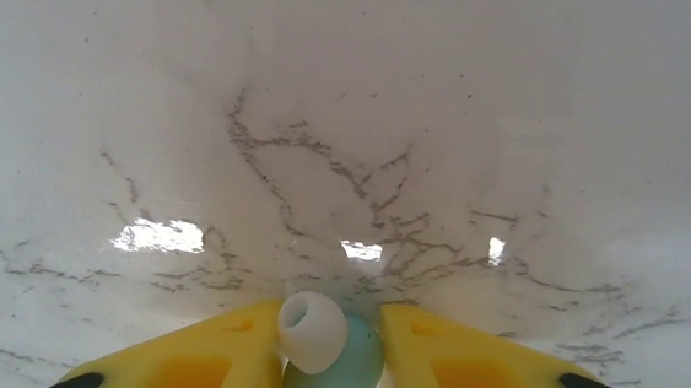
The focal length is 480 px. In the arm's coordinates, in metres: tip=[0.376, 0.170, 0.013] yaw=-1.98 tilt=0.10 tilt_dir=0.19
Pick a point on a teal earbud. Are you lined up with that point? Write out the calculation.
Teal earbud: pixel (333, 370)
Going straight down, the gripper lands at: (337, 317)
Gap right in the picture ≈ 0.000 m
Gap up in the picture ≈ 0.000 m
Picture right, in the arm's axes = (cos(yaw), sin(yaw)) = (cos(-1.98), sin(-1.98)) = (-0.398, -0.917)
Picture up, in the arm's axes = (-sin(yaw), cos(yaw)) = (0.917, -0.398)
Move = gap right · picture right + gap up · picture up = 0.000 · (-0.398, -0.917) + 0.000 · (0.917, -0.398) = (0.000, 0.000) m
Target = tip + move = (0.376, 0.170) + (0.000, 0.000) = (0.376, 0.170) m
Length of the move = √(0.000² + 0.000²) = 0.000 m
Lined up (within 0.02 m)? 0.000 < 0.02, so yes
